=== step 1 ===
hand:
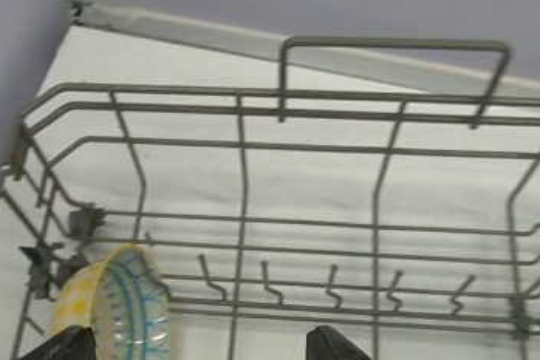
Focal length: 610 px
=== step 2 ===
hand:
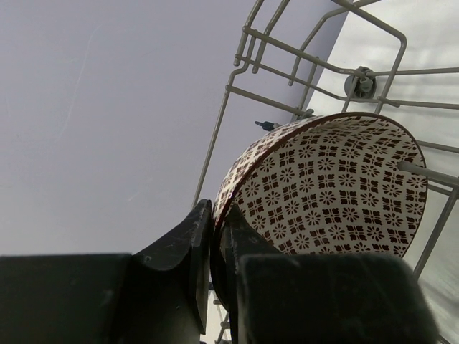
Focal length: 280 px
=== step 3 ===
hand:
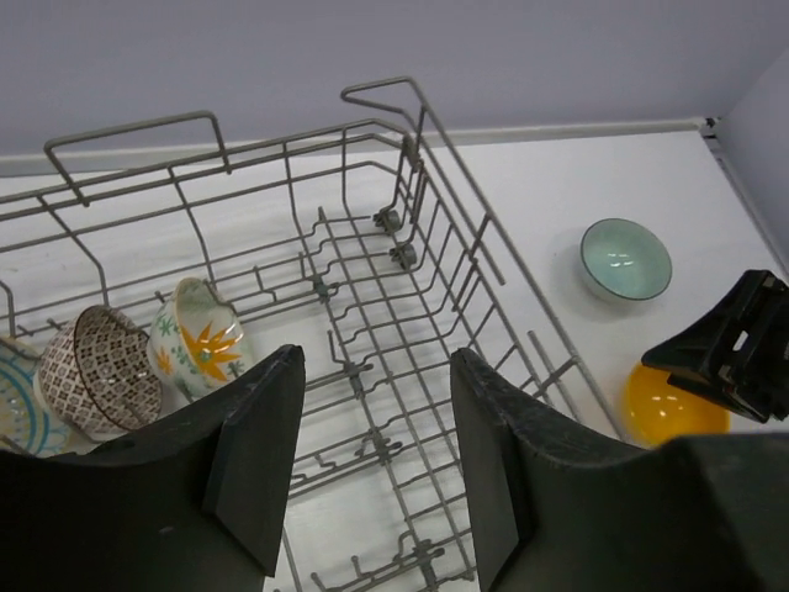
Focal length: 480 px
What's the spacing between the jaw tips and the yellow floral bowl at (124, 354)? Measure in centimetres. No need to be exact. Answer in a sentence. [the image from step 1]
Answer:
The yellow floral bowl at (124, 354) lies roughly 32 cm from the fingertips.
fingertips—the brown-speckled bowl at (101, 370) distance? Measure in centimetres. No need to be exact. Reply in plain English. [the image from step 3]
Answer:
Distance from the fingertips to the brown-speckled bowl at (101, 370): 41 cm.
